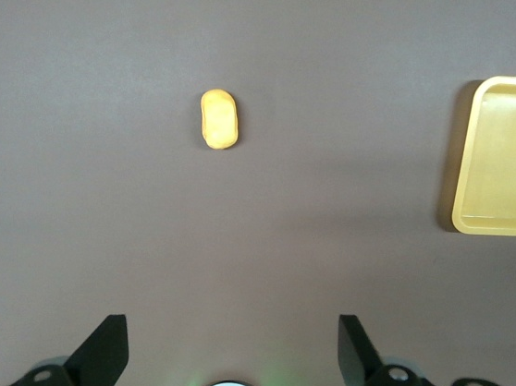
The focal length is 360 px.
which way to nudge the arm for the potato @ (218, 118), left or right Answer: Left
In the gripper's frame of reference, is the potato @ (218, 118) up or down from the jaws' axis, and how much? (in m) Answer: 0.156 m up
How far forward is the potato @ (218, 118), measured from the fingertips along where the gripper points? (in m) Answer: Around 0.388 m
